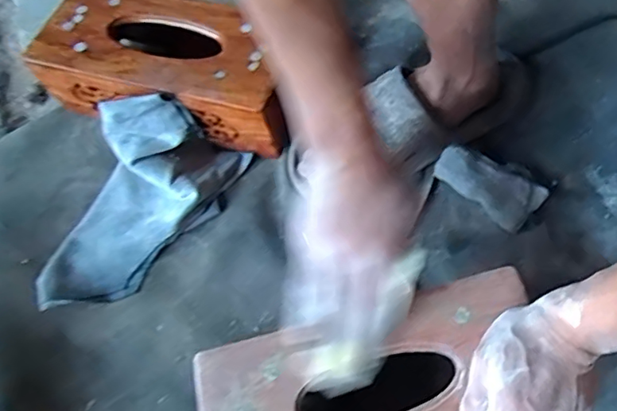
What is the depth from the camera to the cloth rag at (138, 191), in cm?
51.5
